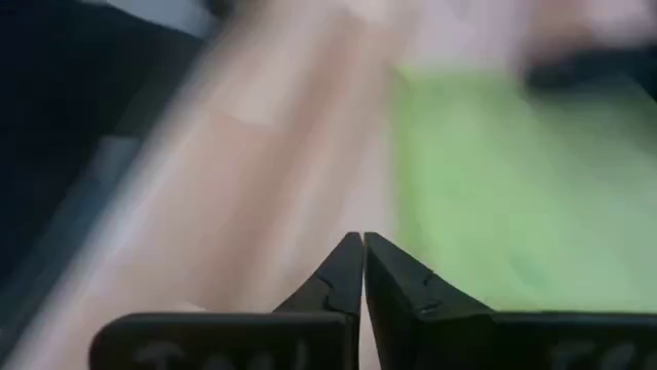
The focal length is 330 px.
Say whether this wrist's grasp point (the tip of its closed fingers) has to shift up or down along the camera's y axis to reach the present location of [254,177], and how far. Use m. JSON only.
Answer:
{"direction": "up", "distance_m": 0.023}

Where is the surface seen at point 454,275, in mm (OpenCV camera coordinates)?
(58, 42, 155)

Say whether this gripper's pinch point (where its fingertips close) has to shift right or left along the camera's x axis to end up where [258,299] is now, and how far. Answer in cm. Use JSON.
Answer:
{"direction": "left", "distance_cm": 4.3}

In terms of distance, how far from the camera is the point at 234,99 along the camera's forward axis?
0.20 meters

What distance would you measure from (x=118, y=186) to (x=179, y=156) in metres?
0.03

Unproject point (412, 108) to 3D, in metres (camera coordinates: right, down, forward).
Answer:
(0.049, -0.046, 0.198)

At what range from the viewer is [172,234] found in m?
0.17

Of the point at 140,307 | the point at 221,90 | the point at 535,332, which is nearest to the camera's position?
the point at 535,332

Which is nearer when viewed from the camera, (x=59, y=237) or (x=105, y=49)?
(x=59, y=237)

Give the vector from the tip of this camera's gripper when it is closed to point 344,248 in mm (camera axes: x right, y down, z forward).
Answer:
(-6, -2, -18)

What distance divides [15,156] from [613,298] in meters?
0.31

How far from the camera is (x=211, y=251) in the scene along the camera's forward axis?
163mm

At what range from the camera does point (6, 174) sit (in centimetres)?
18.0

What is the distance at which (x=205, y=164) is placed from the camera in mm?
183

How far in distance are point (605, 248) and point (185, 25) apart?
277 mm

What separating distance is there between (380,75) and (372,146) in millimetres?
53

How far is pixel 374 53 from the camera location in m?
0.22

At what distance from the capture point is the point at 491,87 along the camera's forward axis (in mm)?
203

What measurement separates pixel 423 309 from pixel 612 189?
6.55 inches

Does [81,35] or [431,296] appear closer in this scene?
[431,296]

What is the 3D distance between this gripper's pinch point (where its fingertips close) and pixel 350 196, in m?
0.07

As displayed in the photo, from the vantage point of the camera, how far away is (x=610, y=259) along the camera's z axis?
0.15m

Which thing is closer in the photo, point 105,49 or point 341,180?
point 341,180

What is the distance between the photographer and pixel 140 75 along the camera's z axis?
208 millimetres

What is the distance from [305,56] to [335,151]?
7.4cm

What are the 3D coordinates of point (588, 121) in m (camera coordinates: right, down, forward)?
(0.151, -0.038, 0.192)

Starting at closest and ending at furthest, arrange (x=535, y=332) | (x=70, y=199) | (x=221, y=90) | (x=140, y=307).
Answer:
(x=535, y=332), (x=140, y=307), (x=70, y=199), (x=221, y=90)
